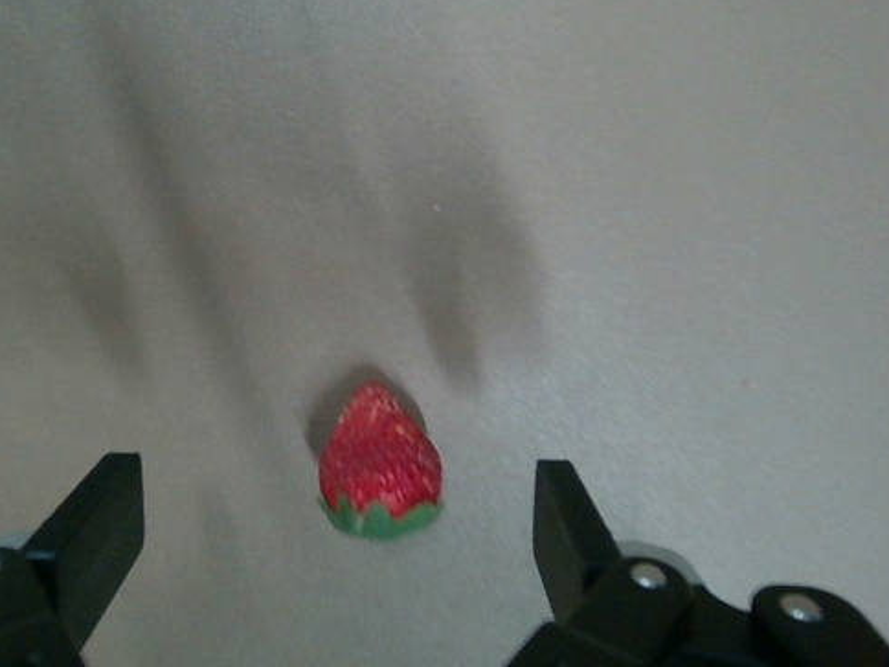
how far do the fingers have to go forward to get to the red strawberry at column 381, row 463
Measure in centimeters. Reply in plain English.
Looking down the gripper's axis, the fingertips are behind the red strawberry at column 381, row 463 by 1.4 centimeters.
